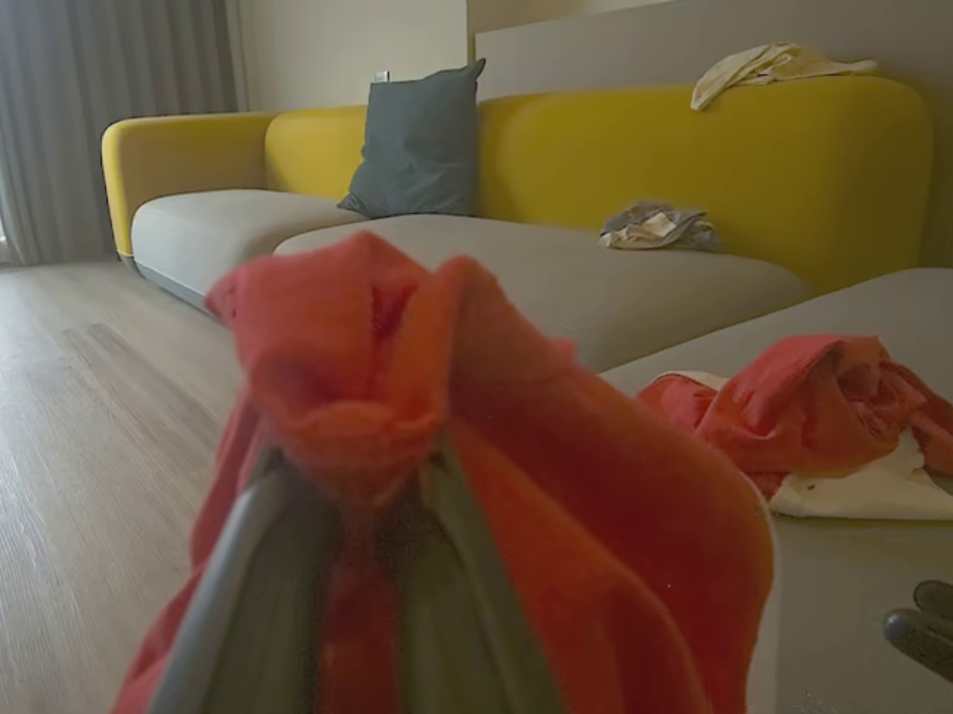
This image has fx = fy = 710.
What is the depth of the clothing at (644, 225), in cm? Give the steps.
Physical span ≈ 18.3 cm
Edges: (605, 224), (713, 227)
Apparent span = √((713 − 605)² + (227 − 224)²) = 108 px
Depth = focal length × physical span ÷ apparent span = 710 × 18.3 ÷ 108 = 120.3 cm
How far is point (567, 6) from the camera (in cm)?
220.6
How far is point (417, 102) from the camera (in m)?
1.856
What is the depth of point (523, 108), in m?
1.685
